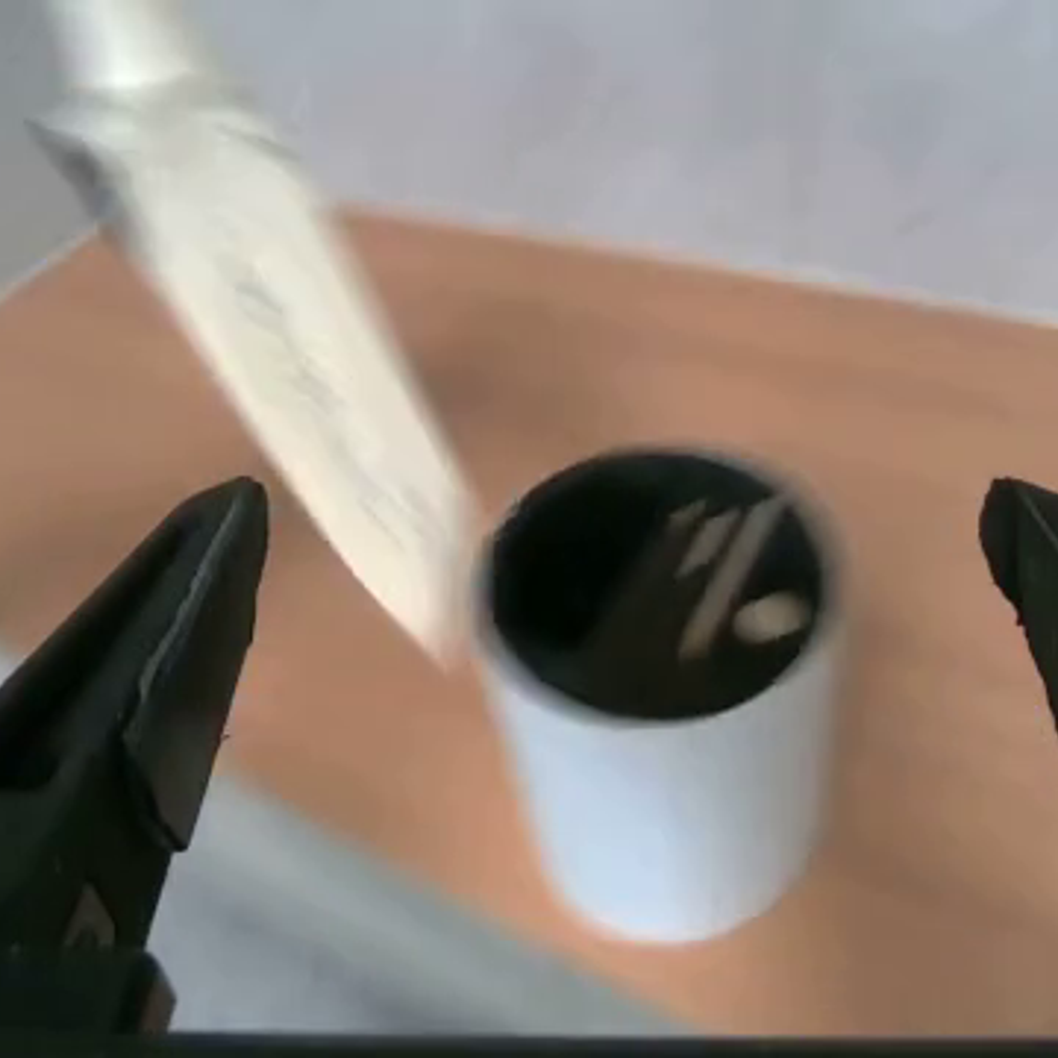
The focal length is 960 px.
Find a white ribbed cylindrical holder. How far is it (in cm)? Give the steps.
Position in the image: (671, 768)
Edges: (495, 706), (833, 688)
Apparent span = √((833 - 495)² + (706 - 688)²) = 338 px
Physical span ≈ 12.8 cm
Depth = focal length · physical span / apparent span = 960 · 12.8 / 338 = 36.4 cm
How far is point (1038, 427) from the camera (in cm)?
69.8
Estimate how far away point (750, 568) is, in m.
0.395
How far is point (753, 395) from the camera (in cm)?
77.4
